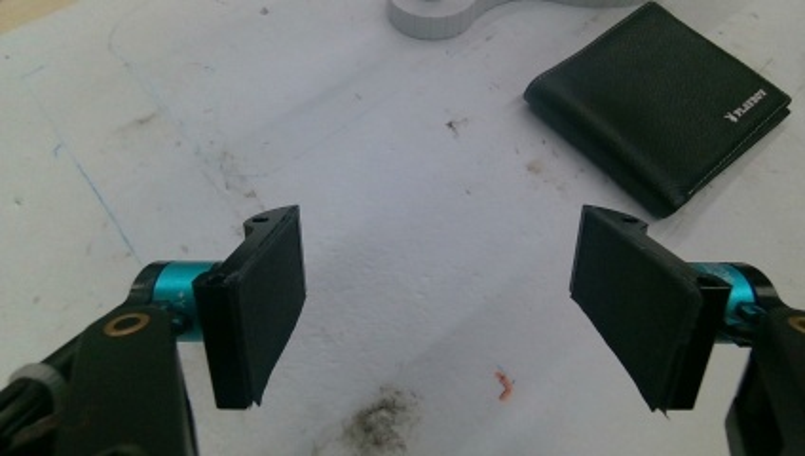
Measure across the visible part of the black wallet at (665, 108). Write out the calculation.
Physical size ≈ 9.7 cm
Opposite edges: (589, 44), (730, 163)
Apparent size = √((730 - 589)² + (163 - 44)²) = 185 px
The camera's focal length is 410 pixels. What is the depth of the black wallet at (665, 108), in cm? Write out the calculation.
Depth = focal length × physical size / apparent size = 410 × 9.7 / 185 = 21.5 cm
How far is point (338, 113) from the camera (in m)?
0.234
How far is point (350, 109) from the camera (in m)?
0.235
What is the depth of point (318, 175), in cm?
21.6
